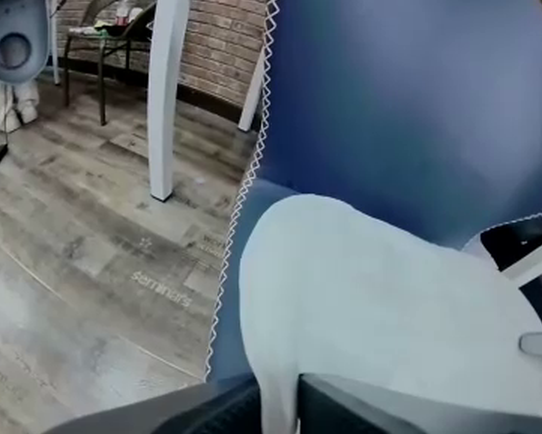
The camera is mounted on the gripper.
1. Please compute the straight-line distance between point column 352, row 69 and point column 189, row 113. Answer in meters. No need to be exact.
1.25 meters
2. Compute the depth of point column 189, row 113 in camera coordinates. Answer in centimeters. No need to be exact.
121 centimeters
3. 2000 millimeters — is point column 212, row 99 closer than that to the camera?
yes
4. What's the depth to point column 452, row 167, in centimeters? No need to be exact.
21 centimeters
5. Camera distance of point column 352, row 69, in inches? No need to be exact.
7 inches
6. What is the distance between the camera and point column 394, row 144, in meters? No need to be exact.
0.21 meters
